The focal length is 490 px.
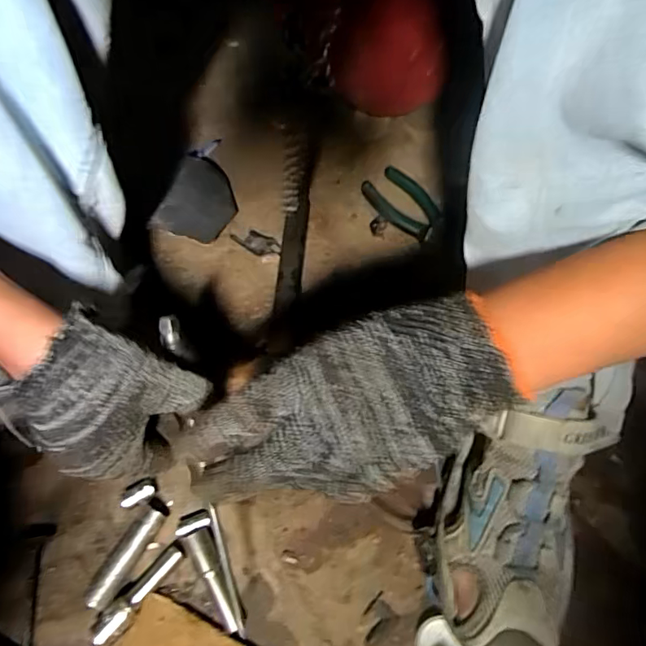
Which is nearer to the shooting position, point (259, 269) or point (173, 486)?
point (173, 486)

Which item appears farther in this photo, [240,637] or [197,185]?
[197,185]

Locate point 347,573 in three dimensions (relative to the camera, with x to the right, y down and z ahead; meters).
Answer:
(0.020, 0.199, 0.391)

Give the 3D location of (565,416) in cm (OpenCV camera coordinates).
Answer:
(16.5, 6.3, 33.5)

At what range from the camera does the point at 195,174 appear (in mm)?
563

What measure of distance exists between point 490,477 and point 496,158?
0.227m

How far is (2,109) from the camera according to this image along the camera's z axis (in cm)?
24.3

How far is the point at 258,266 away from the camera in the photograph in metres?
0.533

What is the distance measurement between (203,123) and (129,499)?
0.464 meters

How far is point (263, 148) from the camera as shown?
0.635 m

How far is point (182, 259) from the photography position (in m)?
0.539

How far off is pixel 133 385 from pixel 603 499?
39.1 cm

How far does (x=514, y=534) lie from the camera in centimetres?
33.4

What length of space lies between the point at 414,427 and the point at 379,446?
0.019 meters

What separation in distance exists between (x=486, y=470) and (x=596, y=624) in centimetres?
15.1

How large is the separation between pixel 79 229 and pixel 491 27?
10.44 inches

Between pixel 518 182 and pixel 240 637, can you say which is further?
pixel 240 637

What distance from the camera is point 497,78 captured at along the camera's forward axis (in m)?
0.188

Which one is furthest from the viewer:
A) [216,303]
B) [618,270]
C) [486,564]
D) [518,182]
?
[216,303]

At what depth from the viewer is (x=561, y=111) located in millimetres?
202

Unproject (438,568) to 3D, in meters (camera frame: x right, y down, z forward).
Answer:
(0.084, 0.177, 0.356)

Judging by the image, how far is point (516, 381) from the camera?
236 millimetres

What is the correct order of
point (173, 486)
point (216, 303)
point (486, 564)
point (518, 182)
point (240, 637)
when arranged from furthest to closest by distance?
point (216, 303) > point (173, 486) > point (240, 637) > point (486, 564) > point (518, 182)
